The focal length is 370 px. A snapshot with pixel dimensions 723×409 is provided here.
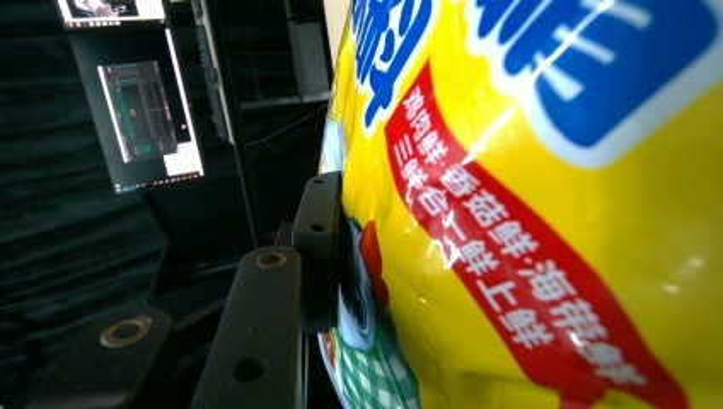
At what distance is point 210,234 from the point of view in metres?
1.978

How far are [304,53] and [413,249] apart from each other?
1733 millimetres

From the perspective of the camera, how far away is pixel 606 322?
4.5 centimetres

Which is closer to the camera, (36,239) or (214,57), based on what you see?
(214,57)

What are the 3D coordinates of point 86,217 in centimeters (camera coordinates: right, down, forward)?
(-142.9, 7.0, 191.4)

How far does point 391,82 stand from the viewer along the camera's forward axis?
0.239 feet

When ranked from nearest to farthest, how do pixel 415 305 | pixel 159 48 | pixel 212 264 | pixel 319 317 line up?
pixel 415 305 → pixel 319 317 → pixel 159 48 → pixel 212 264

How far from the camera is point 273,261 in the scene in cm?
8.3

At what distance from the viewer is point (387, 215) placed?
0.238 ft

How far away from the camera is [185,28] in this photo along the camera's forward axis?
1696 mm

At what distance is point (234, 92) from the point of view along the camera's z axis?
46.77 inches

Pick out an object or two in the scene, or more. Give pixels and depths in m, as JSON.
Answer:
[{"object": "foil", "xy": [527, 186], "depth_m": 0.049}]

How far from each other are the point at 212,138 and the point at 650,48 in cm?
188.0

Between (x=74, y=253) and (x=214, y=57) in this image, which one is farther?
(x=74, y=253)

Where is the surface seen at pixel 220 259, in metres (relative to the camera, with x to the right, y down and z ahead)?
(-0.722, 0.291, 1.921)

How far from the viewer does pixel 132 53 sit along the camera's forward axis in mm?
1500

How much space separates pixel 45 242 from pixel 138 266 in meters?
0.447

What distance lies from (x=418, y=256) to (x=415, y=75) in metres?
0.033
